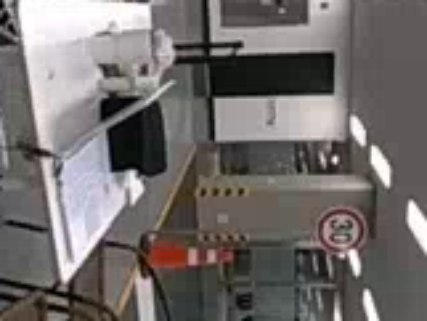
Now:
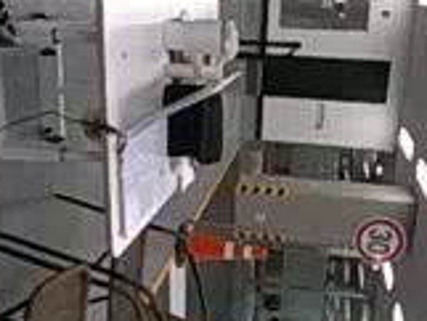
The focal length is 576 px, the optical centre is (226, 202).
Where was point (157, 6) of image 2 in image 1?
[83, 21]
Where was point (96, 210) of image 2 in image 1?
[47, 235]
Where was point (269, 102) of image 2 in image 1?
[219, 102]
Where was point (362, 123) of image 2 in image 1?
[312, 115]
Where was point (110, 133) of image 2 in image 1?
[43, 157]
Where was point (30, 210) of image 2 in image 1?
out of view
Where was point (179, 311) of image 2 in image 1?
out of view
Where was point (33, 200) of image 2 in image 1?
out of view
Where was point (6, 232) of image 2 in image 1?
out of view
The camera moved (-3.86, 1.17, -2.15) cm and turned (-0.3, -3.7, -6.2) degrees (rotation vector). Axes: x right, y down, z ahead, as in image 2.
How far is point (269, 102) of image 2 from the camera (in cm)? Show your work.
Same point in image 1: (219, 102)
Lens distortion: small
Without the rotation = (219, 102) rotated by (0.3, 3.7, 6.2) degrees = (267, 101)
Parallax in x = 267 - 269 = -2 px, too small to triangulate
Depth by eye ~ 1009.0 cm
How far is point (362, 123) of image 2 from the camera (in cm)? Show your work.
Same point in image 1: (312, 115)
Lens distortion: small
Without the rotation = (312, 115) rotated by (0.3, 3.7, 6.2) degrees = (360, 123)
Parallax in x = 360 - 362 = -2 px, too small to triangulate
Depth by eye ~ 988.5 cm
